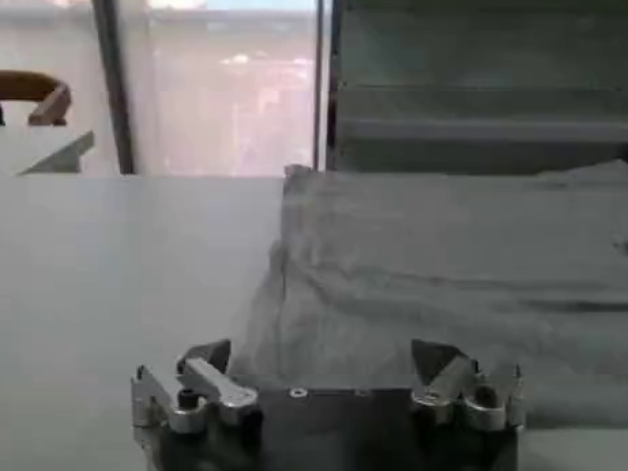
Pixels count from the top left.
[request] In this image, which is closer: the point at (117, 387) or the point at (210, 113)?
[reply] point at (117, 387)
[request] depth of the point at (224, 34)
(in centimetres) Round it.
[reply] 145
[request] I'd like the distance from the camera to the point at (354, 125). (in centimetres) Round it.
[reply] 97
[request] Tell me which of the point at (621, 274) and the point at (260, 316) sits nearer to the lens.
[reply] point at (260, 316)
